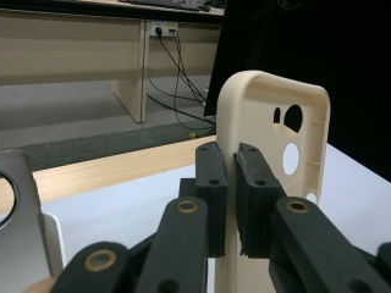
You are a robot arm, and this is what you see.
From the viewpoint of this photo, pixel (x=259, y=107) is 172 mm away.
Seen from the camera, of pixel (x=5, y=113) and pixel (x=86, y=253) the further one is pixel (x=5, y=113).
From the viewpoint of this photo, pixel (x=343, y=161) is 550 mm away.
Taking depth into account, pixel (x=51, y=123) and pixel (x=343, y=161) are 1710 mm apart.
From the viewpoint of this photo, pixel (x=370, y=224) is 409 mm away.
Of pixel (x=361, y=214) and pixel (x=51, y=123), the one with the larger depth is pixel (x=51, y=123).
